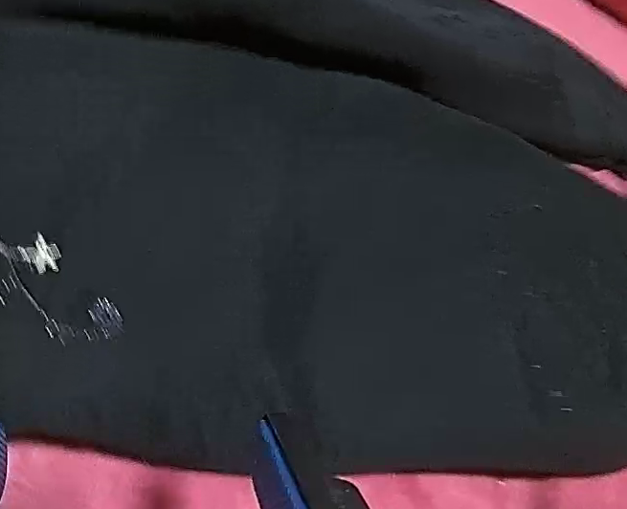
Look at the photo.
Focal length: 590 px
### Where in the image can you see the pants?
(x=140, y=194)

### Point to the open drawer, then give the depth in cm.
I can't tell, because I don't see any open drawer.

### How much greater is the camera distance to the spot at (x=541, y=358) than to the spot at (x=15, y=409)?
11.1 cm

